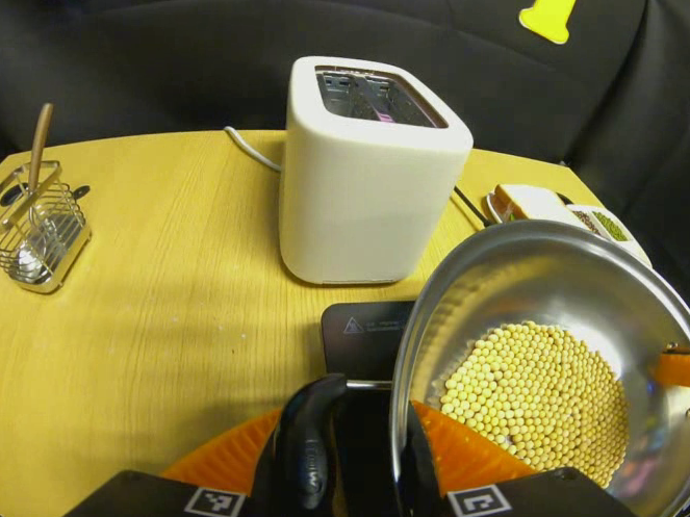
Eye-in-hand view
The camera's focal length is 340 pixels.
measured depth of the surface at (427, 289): 14.2 cm
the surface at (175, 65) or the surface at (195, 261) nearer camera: The surface at (195, 261)
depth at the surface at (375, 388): 13.3 cm
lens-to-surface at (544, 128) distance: 69.1 cm
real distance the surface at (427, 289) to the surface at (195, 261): 23.4 cm
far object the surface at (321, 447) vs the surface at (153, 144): The surface at (153, 144)
